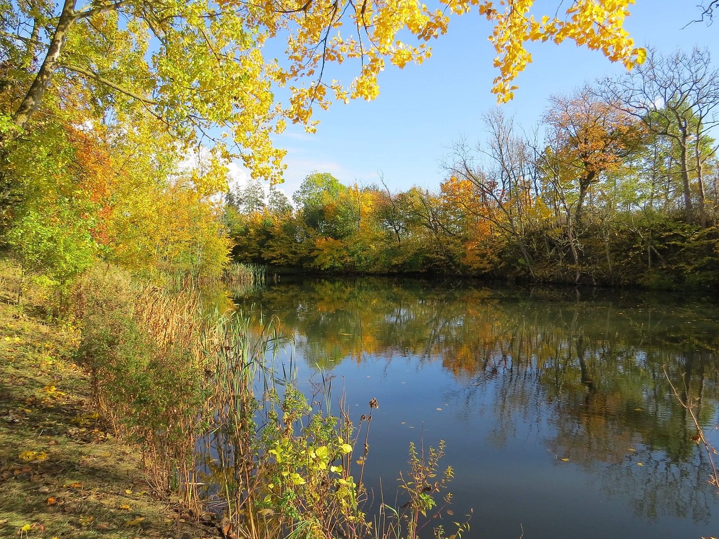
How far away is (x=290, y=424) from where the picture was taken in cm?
259

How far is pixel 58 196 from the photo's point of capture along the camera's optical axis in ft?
20.3

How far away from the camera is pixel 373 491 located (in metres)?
3.67

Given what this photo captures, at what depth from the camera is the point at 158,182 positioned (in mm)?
11273

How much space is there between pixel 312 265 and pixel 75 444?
110 ft

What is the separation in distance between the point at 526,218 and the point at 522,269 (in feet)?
9.67

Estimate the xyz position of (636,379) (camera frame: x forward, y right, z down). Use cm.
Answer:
(669, 458, 182)

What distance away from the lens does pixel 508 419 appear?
5340 millimetres

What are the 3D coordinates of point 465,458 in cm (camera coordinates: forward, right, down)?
(432, 114, 202)

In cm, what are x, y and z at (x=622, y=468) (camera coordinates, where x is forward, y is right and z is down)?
(404, 262, 199)

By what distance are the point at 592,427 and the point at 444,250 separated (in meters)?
23.5

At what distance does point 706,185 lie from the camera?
756 inches

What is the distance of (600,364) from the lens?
7.60 m

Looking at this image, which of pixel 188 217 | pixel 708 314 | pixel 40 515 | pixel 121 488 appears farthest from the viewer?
pixel 188 217

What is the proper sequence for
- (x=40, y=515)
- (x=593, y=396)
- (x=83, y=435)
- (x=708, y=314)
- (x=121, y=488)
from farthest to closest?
1. (x=708, y=314)
2. (x=593, y=396)
3. (x=83, y=435)
4. (x=121, y=488)
5. (x=40, y=515)

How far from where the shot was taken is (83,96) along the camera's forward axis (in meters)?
8.16

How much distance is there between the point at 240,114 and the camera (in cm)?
632

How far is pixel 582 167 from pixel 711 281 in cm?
733

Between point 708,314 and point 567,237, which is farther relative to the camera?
point 567,237

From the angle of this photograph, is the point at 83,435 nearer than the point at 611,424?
Yes

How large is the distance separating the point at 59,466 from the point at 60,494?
42 cm

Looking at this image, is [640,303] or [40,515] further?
[640,303]

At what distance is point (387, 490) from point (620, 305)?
1391cm
